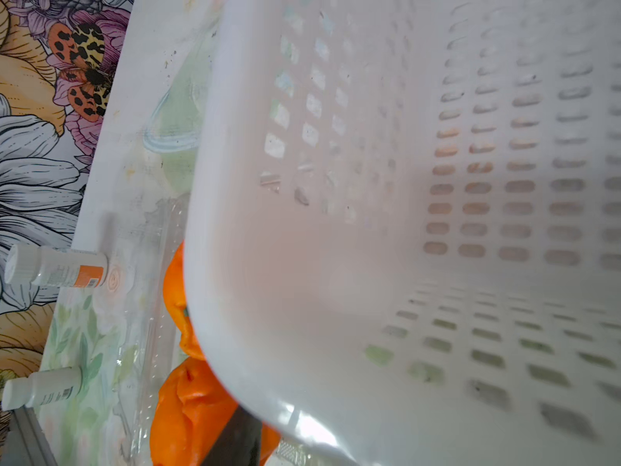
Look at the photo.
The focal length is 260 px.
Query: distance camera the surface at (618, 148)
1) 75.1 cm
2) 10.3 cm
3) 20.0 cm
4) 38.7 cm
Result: 2)
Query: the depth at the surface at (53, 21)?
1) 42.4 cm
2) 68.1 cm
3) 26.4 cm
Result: 1)
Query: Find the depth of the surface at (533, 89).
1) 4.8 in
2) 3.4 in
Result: 1)
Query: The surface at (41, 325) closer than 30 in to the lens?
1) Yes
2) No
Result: 1)
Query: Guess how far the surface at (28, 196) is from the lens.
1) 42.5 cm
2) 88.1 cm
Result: 1)
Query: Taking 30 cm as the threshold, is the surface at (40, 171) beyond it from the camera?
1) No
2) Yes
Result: 2)
